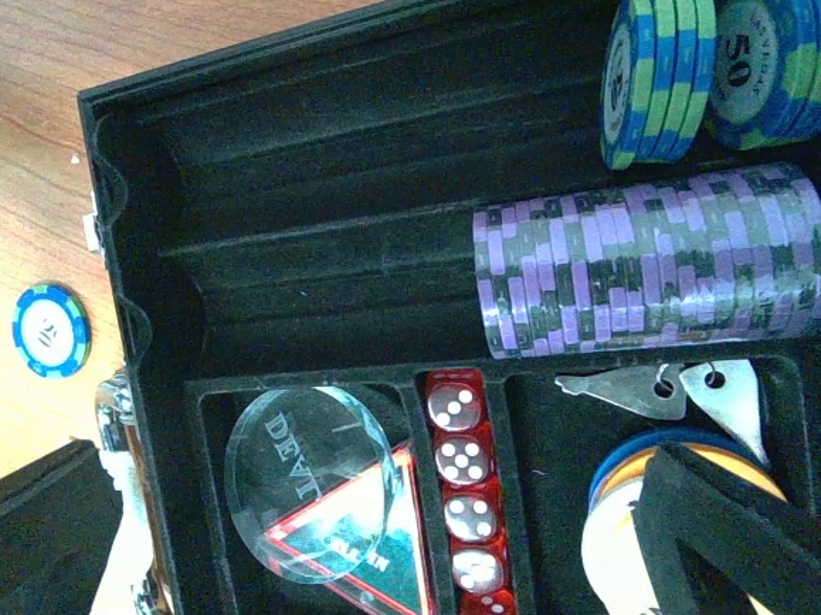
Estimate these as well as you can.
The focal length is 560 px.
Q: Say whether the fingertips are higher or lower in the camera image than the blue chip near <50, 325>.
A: lower
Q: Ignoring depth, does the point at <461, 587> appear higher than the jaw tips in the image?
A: no
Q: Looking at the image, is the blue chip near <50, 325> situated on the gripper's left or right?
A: left
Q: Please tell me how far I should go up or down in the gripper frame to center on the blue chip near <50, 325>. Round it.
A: down 5 cm
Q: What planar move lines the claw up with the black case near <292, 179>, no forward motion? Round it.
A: left 3 cm, up 2 cm
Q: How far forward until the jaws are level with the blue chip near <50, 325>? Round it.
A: 12 cm
